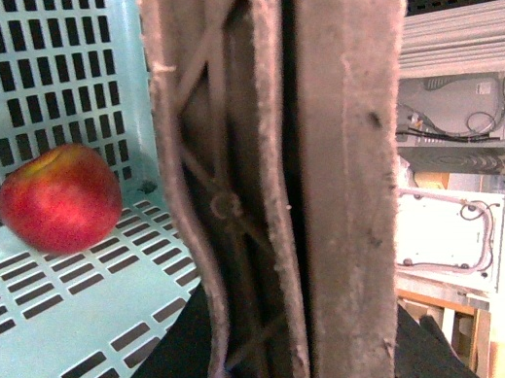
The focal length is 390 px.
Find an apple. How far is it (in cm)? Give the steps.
Location: (60, 202)
Edges: (33, 160), (89, 246)
Size in the image = sqrt((89 - 33)^2 + (246 - 160)^2) = 103 px
Real size: about 7.1 cm
Distance from the camera = focal length * real size / size in the image = 390 * 7.1 / 103 = 26.9 cm
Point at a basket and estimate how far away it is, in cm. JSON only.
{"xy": [39, 64], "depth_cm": 28.3}
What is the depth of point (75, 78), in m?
0.303
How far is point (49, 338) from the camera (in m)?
0.232
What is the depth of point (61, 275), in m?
0.277
